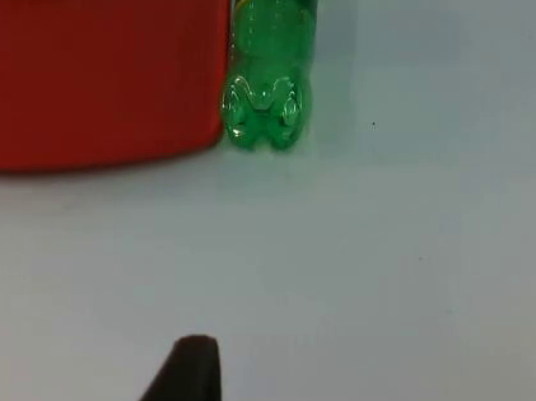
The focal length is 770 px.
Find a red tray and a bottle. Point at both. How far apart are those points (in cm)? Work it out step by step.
Red tray: at (96, 69), depth ~ 57.6 cm
Bottle: at (265, 98), depth ~ 48.2 cm
Gap in the image plane ~ 12.8 cm
Depth gap = 57.6 - 48.2 = 9.4 cm
Distance = sqrt(gap in the image plane**2 + depth gap**2) = sqrt(12.8**2 + 9.4**2) = 15.9 cm
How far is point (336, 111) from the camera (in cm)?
53.7
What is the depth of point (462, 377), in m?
0.41
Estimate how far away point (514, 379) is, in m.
0.41
